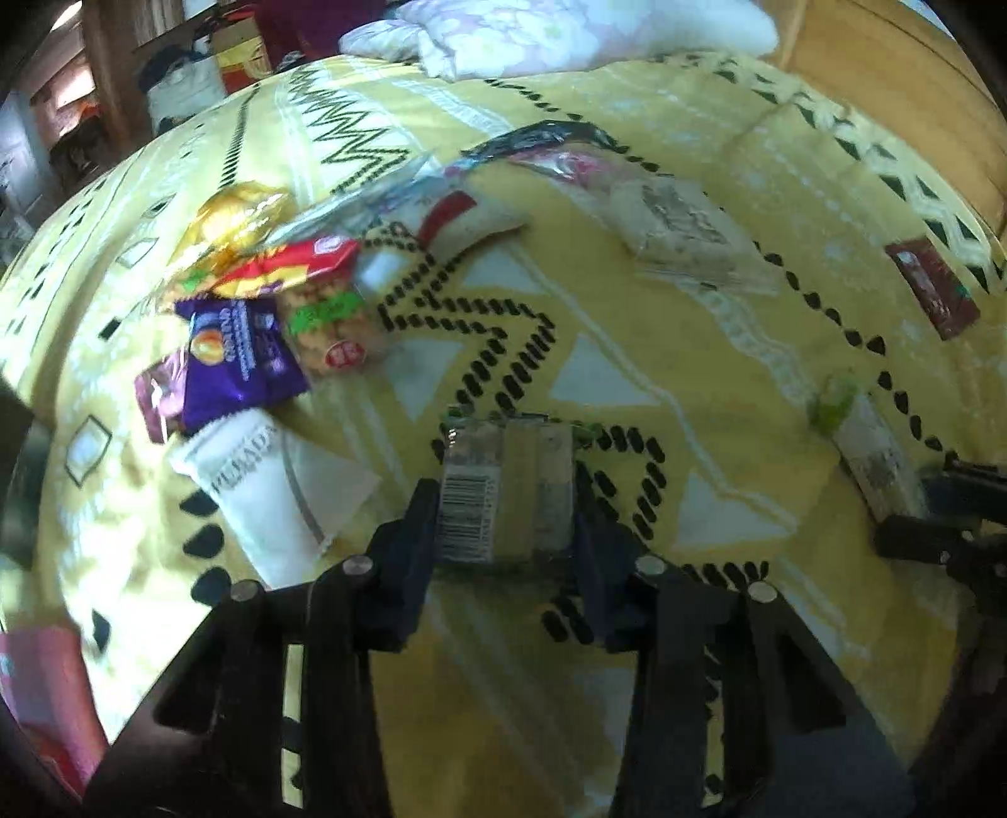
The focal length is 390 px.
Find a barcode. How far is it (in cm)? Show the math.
Position in the image: (467, 516)
Edge pixels: (439, 511), (494, 515)
Size in the image = sqrt((494 - 439)^2 + (515 - 511)^2) = 55 px
Physical size ≈ 1.5 cm
Distance from the camera = focal length * physical size / size in the image = 390 * 1.5 / 55 = 10.6 cm
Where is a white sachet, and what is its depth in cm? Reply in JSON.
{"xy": [264, 477], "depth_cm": 10.7}
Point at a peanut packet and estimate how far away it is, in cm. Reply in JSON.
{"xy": [328, 321], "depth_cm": 14.8}
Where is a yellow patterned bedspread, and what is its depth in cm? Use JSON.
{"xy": [723, 352], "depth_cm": 14.7}
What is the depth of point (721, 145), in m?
0.267
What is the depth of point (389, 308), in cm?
16.6
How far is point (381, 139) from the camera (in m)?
0.279
